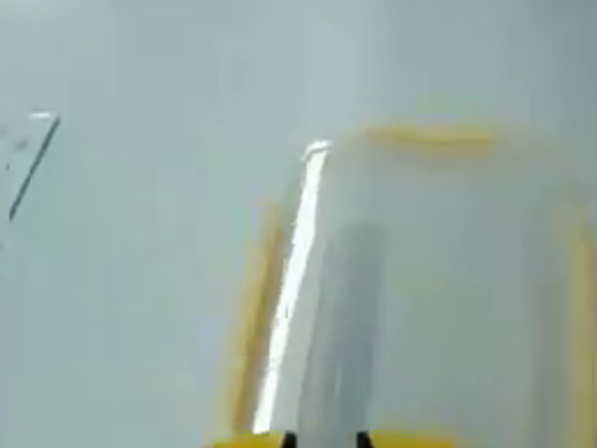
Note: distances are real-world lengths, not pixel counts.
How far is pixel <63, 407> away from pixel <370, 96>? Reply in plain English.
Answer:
I'd say 310 mm.
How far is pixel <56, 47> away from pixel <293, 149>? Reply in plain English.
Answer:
I'd say 379 mm.
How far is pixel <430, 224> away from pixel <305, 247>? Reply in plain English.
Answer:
I'd say 78 mm.
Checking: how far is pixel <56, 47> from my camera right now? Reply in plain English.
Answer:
It's 520 mm away.
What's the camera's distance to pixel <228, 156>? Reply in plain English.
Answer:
Looks like 355 mm.
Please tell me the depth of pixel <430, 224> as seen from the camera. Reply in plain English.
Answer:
Somewhere near 289 mm.
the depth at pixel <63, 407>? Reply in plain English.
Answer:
It's 283 mm away.
